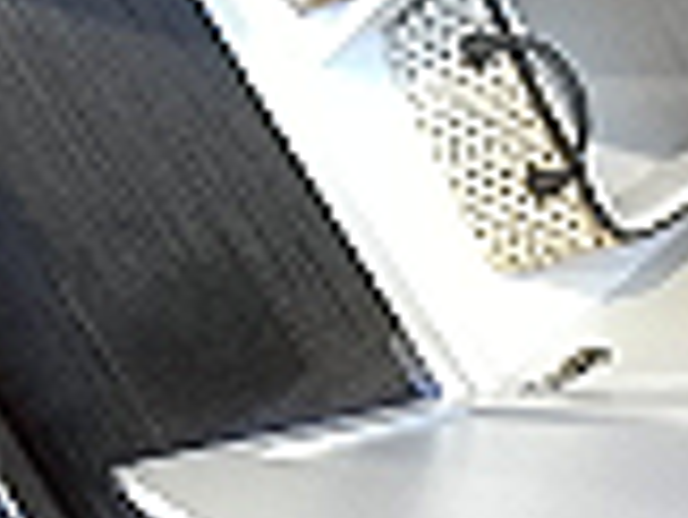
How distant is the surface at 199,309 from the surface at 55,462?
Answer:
About 8.0 inches, straight-line.
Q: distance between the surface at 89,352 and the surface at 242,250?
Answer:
About 7.5 inches.
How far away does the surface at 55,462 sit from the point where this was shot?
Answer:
27.3 inches from the camera.
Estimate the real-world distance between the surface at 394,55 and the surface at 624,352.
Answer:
It comes to 14.8 inches.
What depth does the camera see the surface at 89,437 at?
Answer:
28.0 inches or so.
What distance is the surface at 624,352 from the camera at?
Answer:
It's roughly 28.2 inches from the lens.
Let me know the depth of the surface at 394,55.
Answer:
The camera is 30.7 inches from the surface at 394,55.
